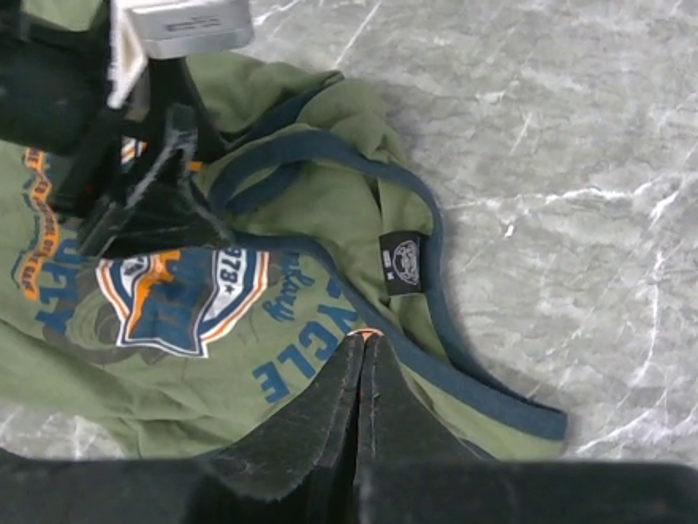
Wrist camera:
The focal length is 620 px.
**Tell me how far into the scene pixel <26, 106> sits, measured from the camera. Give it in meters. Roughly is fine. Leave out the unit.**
0.26

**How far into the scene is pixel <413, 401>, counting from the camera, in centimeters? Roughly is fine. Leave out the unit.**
10

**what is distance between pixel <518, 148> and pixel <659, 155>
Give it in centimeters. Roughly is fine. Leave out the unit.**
8

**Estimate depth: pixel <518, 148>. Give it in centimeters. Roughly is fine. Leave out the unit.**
38

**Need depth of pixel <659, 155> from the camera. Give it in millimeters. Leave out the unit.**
362

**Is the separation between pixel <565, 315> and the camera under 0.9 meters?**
Yes.

